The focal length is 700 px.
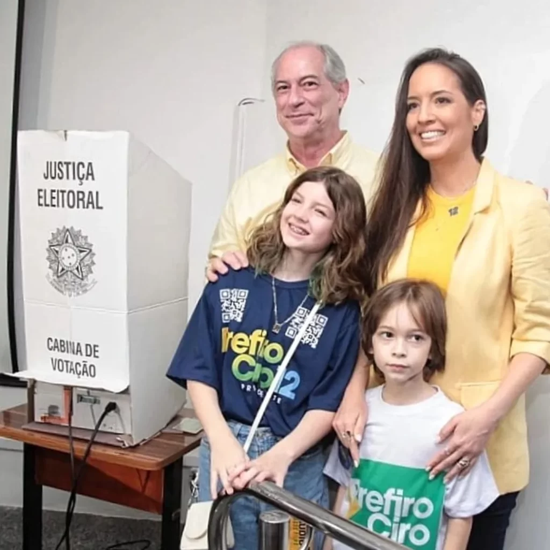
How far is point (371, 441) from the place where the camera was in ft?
4.49

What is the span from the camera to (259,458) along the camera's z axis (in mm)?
1293

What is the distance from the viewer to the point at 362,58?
6.86 feet

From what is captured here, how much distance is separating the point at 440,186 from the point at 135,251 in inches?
27.6

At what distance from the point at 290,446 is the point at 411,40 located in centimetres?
127

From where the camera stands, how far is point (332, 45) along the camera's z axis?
2150mm

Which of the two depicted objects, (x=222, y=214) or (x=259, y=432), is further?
(x=222, y=214)

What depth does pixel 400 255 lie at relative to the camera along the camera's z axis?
1438 millimetres

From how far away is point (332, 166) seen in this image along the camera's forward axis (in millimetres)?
1556

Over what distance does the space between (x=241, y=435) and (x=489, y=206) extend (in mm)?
668

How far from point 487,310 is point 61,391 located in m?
1.03

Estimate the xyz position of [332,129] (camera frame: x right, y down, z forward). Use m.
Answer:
(0.14, -0.35, 1.69)

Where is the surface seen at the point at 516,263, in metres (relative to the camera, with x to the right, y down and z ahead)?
(0.47, -0.02, 1.34)

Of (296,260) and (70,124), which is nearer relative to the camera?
(296,260)

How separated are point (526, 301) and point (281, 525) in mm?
639

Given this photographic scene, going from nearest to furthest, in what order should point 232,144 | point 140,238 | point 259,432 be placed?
point 259,432 → point 140,238 → point 232,144

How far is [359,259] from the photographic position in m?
1.42

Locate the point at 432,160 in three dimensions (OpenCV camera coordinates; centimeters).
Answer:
(32, -23, 142)

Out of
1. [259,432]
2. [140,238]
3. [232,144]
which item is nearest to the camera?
[259,432]

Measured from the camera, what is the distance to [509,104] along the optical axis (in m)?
1.83

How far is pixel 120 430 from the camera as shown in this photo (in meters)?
1.70

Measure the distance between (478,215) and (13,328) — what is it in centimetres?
181

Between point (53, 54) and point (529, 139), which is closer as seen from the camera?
point (529, 139)
